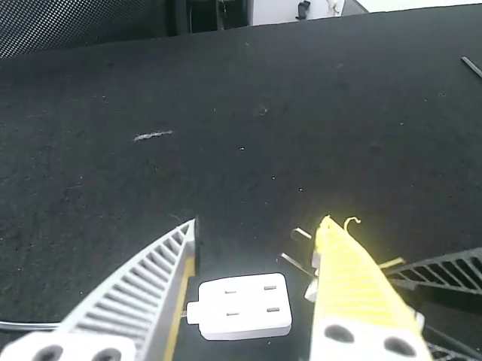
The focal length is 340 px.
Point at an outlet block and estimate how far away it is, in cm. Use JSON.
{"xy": [241, 307], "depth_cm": 18.4}
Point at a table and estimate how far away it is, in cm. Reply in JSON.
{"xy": [227, 98], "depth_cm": 35.4}
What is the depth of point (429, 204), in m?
0.261
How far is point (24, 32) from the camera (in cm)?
45.8
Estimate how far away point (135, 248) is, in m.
0.236
